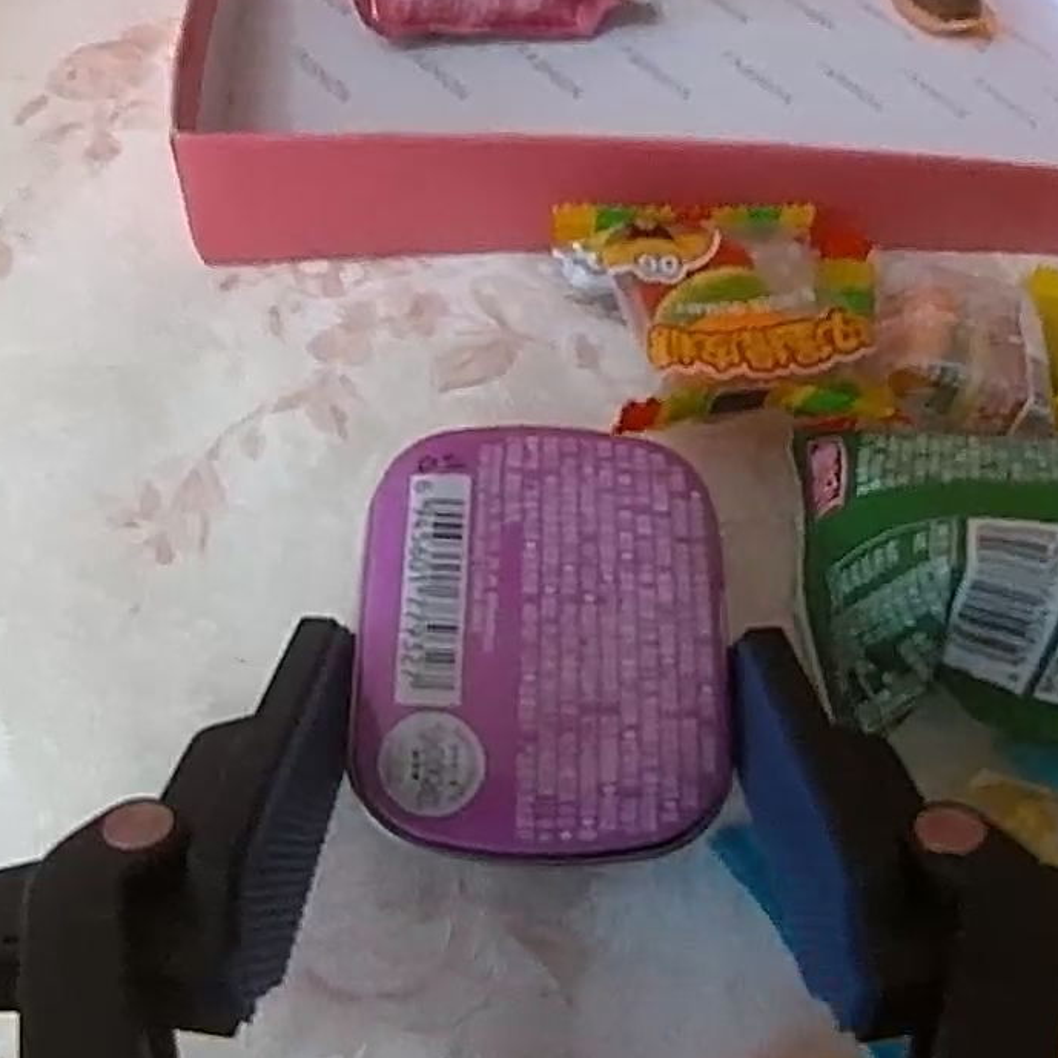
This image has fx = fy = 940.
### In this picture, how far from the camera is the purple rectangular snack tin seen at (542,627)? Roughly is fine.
11 centimetres

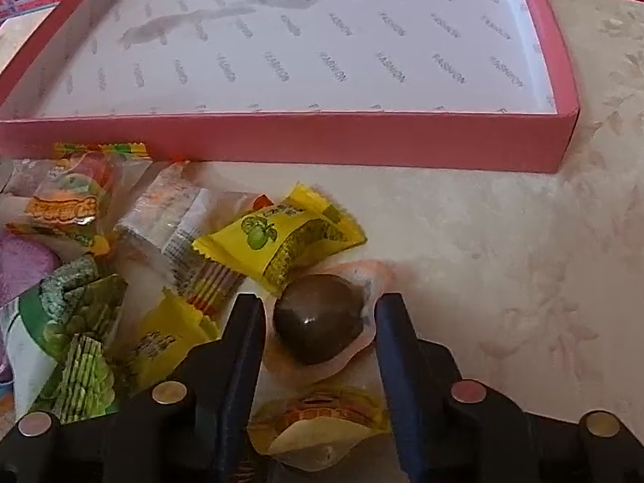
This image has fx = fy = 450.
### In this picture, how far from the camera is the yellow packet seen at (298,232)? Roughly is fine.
14 centimetres

